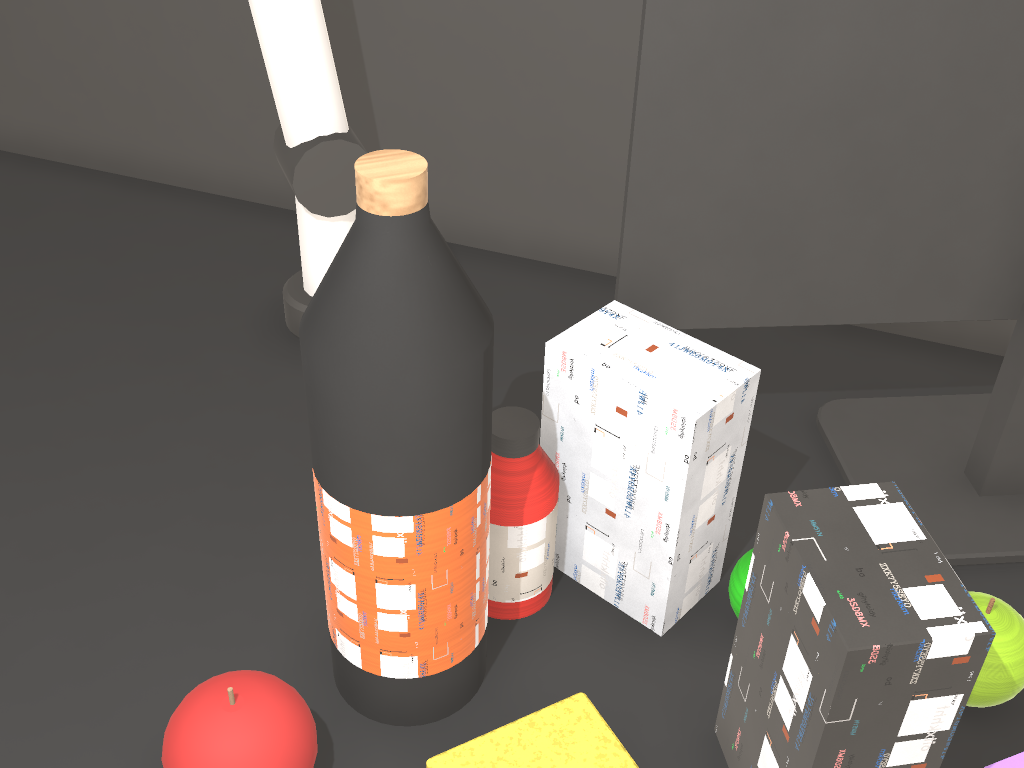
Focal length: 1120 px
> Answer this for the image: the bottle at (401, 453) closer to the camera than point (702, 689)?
Yes
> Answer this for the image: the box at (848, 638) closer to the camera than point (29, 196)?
Yes
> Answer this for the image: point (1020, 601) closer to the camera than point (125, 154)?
Yes
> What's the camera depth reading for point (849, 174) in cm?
Judging by eye, point (849, 174) is 63.6cm from the camera.
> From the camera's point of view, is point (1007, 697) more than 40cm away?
Yes
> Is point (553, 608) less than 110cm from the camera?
Yes
